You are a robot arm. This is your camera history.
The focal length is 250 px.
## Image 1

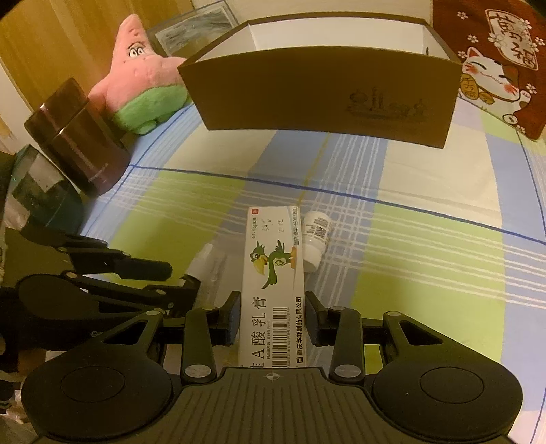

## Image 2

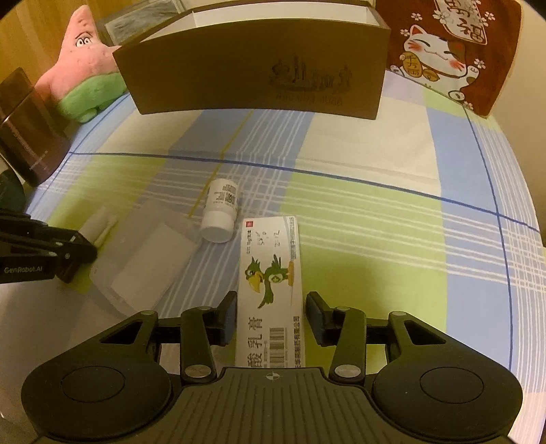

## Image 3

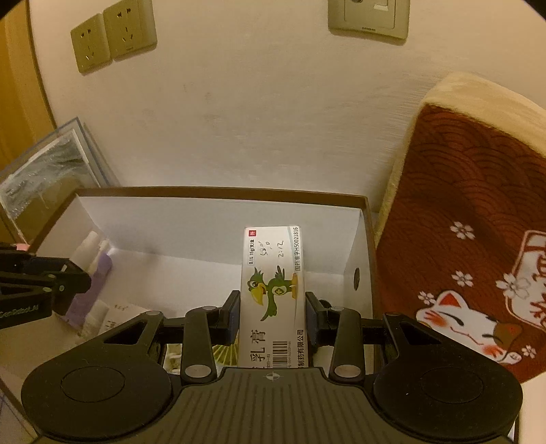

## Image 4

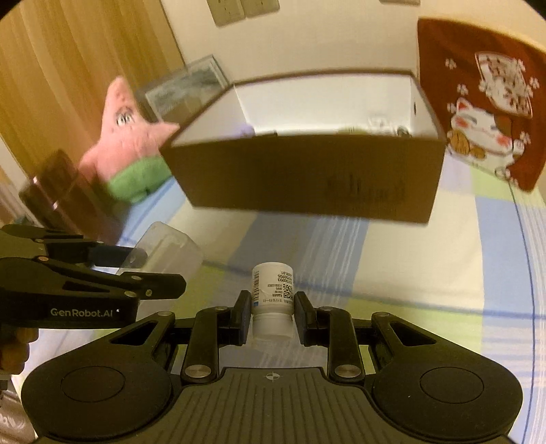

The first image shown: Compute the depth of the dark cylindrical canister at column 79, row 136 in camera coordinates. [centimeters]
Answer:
27.5 centimetres
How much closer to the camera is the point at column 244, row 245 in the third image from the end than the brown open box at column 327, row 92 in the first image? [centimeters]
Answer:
10.0 centimetres
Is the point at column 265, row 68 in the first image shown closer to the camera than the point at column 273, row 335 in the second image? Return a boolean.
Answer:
false
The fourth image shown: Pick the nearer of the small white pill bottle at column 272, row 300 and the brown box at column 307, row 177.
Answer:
the small white pill bottle
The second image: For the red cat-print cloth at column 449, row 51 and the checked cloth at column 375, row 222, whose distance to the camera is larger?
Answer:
the red cat-print cloth
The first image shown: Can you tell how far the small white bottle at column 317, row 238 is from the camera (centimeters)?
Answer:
20.3 centimetres
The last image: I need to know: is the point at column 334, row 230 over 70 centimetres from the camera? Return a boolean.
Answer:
false
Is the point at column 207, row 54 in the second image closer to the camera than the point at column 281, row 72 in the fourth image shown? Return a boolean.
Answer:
true
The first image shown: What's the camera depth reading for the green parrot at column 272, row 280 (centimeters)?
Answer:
14.0 centimetres
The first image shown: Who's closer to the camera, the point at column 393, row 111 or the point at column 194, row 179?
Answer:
the point at column 393, row 111
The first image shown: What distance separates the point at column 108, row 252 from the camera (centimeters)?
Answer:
17.6 centimetres
